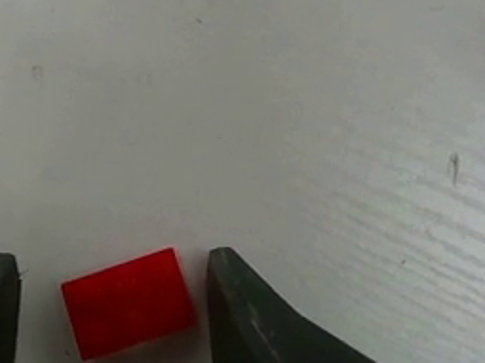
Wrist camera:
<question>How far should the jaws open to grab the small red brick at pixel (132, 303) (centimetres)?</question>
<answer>1.5 centimetres</answer>
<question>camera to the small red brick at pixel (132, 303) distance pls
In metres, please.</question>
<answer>0.145 metres</answer>
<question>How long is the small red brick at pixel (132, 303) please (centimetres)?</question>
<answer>2.3 centimetres</answer>
